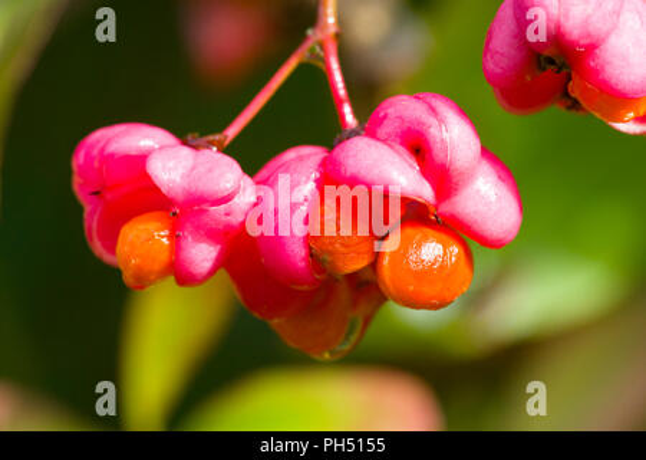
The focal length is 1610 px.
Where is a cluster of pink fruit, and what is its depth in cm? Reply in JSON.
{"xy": [302, 270], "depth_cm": 10.0}
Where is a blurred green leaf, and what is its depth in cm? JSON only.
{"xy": [322, 401], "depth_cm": 14.9}
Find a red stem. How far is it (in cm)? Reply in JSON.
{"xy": [267, 91], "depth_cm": 10.5}
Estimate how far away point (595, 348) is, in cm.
16.8
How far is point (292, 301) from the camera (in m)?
0.106
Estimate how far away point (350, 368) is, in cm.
15.3
